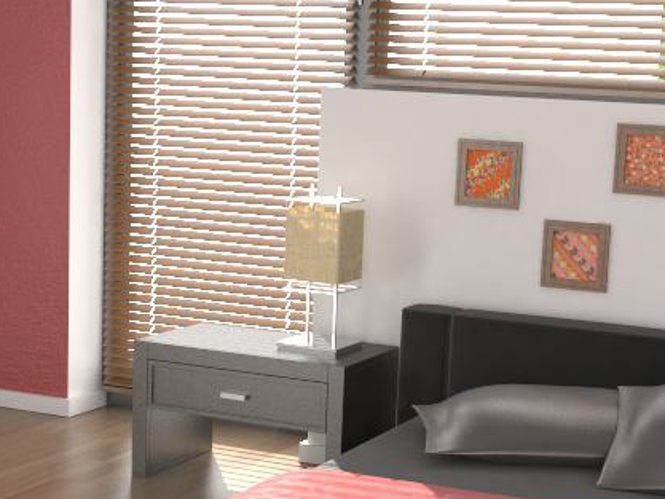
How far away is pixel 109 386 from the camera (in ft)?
17.1

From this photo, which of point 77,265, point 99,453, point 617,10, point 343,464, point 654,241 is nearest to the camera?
point 343,464

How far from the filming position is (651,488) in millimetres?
3195

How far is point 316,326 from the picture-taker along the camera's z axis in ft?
14.8

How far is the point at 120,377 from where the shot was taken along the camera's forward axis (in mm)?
5215

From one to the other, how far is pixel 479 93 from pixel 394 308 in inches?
29.6

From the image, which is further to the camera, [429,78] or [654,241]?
[429,78]

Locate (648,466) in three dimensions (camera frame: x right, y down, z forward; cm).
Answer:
(73, 50, 322)

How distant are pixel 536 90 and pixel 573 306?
72 centimetres

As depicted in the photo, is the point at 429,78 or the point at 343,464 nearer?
the point at 343,464

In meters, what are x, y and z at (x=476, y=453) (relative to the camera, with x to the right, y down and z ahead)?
(0.35, 0.49, 3.38)

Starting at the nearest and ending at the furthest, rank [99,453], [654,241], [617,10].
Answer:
[654,241], [617,10], [99,453]

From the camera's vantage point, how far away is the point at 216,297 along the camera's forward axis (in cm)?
500

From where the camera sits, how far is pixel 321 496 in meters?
3.00

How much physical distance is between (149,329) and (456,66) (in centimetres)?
149

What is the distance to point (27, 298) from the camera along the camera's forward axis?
16.8 feet

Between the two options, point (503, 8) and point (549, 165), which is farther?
point (503, 8)

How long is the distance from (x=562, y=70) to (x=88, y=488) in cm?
191

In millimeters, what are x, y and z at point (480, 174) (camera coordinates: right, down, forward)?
(445, -224, 4237)

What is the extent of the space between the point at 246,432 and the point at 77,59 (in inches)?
55.6

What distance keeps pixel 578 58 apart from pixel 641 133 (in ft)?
1.50

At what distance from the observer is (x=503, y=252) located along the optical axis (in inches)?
167

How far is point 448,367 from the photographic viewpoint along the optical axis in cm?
414
